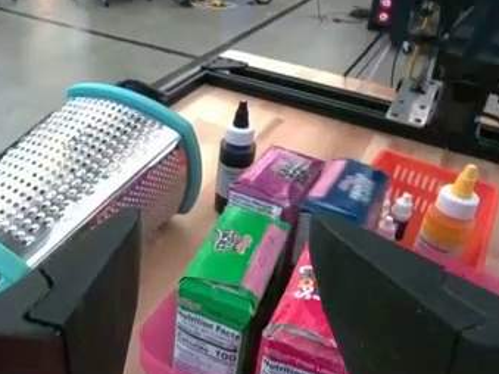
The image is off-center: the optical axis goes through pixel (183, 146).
> Determine the 3D coordinates of the printed label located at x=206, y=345 in the camera frame, defined as x right, y down, z forward, and express them in centimeters.
(1.2, 10.1, 24.2)
> Using the camera's axis convention (x right, y down, z forward), give the vector in centimeters that goes from the gripper's fingertips to the small bottle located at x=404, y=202.
(19.4, 3.3, 33.0)
